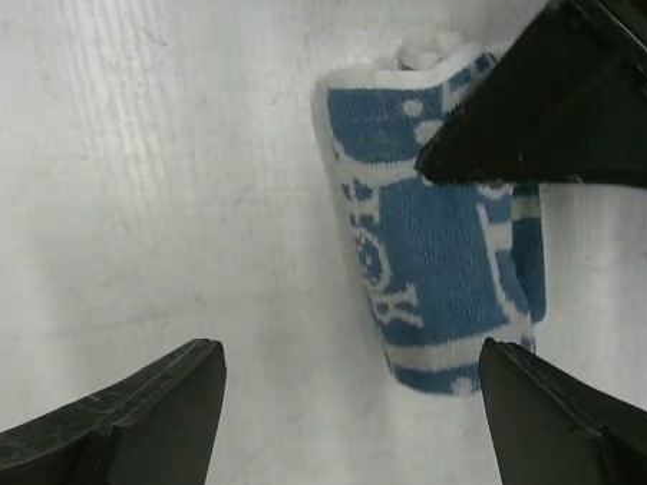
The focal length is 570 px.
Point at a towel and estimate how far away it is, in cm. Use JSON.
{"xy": [449, 254], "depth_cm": 21.0}
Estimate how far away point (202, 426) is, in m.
0.132
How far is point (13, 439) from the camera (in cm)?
8.0
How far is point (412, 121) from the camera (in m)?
0.201
